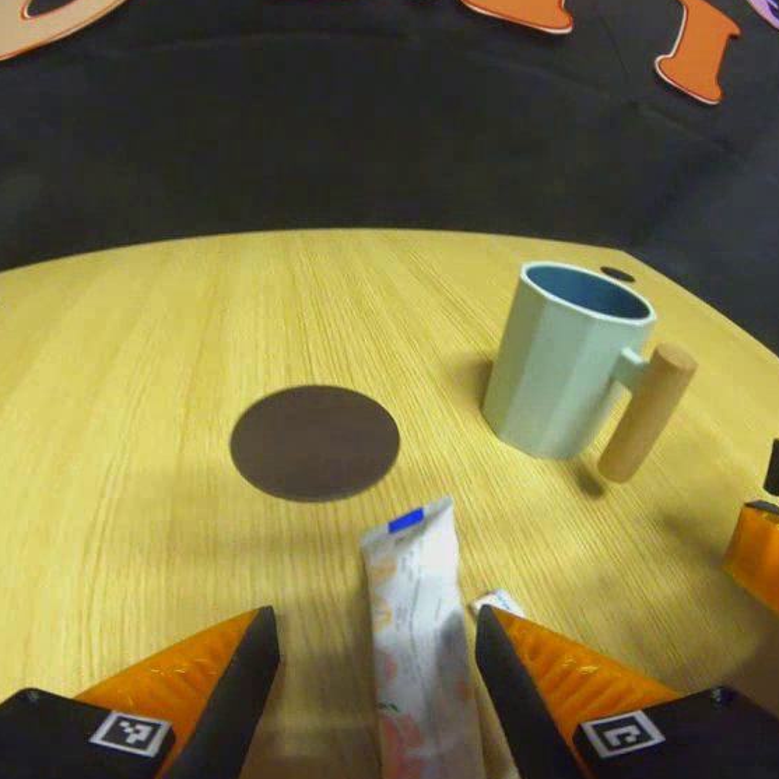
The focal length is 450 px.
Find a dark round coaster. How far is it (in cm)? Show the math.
Pixel: (302, 459)
Endpoints: (230, 444), (397, 444)
Size in pixels = 397 - 230 = 167 px
Actual size ≈ 8.7 cm
Depth = focal length * actual size / size in pixels = 450 * 8.7 / 167 = 23.4 cm
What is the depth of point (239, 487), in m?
0.205
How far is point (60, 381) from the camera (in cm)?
24.0
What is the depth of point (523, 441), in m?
0.235
